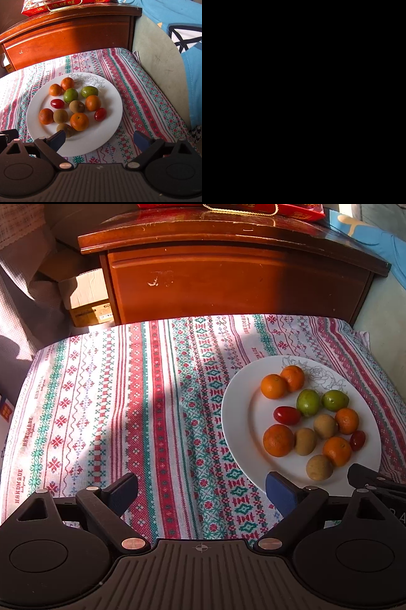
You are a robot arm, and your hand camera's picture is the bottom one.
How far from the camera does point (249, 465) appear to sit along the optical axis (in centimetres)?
21.0

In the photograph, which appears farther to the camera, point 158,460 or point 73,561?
point 158,460

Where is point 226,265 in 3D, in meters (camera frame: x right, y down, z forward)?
(0.034, -0.205, 0.292)

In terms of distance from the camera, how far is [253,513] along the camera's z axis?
0.197 meters

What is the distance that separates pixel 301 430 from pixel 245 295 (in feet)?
0.768

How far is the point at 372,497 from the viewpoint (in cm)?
7.4

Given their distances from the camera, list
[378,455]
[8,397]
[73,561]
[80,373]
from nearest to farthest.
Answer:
1. [73,561]
2. [378,455]
3. [80,373]
4. [8,397]

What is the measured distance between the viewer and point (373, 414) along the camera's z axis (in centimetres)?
26.5

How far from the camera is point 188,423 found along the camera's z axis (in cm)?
25.1

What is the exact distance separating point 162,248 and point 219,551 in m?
0.336

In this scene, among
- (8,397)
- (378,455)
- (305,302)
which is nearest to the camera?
(378,455)

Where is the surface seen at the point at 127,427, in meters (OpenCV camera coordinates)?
(-0.083, 0.022, 0.245)

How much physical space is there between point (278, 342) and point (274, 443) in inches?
7.53

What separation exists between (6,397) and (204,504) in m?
0.516

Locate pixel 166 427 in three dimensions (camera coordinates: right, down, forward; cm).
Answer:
(-3.9, 2.2, 24.7)

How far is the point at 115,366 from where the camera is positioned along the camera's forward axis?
30.0 centimetres

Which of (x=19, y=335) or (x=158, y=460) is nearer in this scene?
(x=158, y=460)

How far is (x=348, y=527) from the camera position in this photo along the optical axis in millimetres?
58

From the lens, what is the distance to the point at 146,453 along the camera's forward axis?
0.232 m

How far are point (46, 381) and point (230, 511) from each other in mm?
296

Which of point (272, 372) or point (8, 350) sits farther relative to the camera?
point (8, 350)

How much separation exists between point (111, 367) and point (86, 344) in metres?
0.069

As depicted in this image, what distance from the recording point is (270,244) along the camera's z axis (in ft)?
0.829
